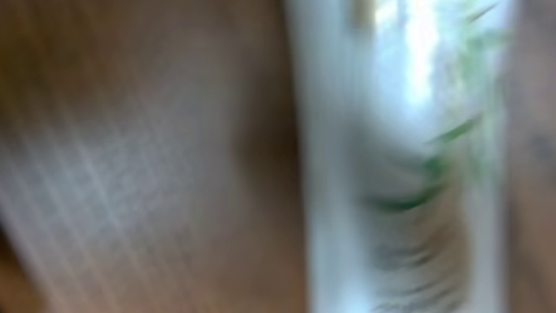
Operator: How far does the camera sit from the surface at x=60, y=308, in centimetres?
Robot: Approx. 17.0 centimetres.
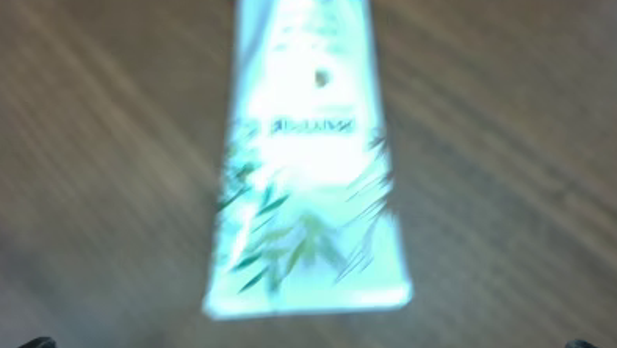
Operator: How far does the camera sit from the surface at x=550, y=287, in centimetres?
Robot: Approx. 21.1 centimetres.
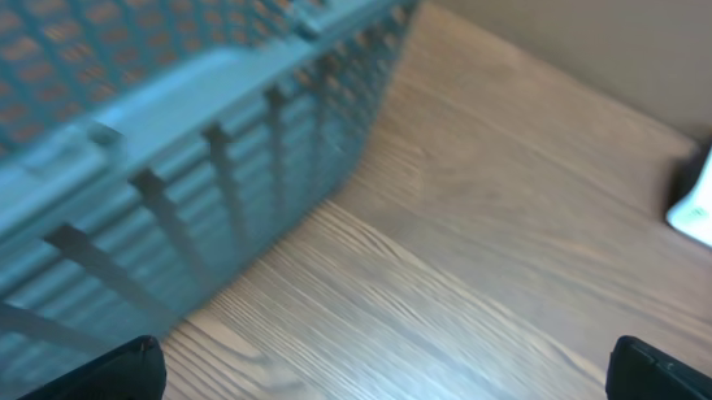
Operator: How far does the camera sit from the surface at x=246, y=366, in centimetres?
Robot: Approx. 36.7 centimetres.
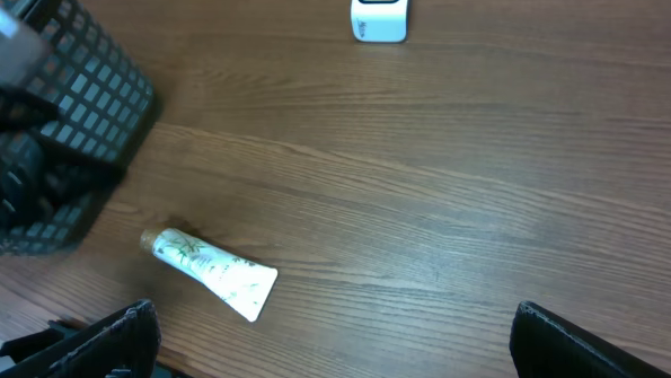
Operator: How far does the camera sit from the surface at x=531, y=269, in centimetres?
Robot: Approx. 45.3 centimetres.
